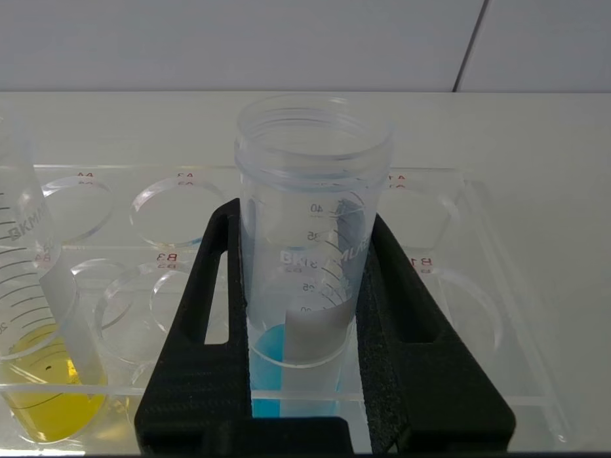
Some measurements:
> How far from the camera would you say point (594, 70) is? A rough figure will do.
Close to 334 millimetres.
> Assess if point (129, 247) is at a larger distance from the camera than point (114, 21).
no
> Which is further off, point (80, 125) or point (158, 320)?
Point (80, 125) is the farther one.
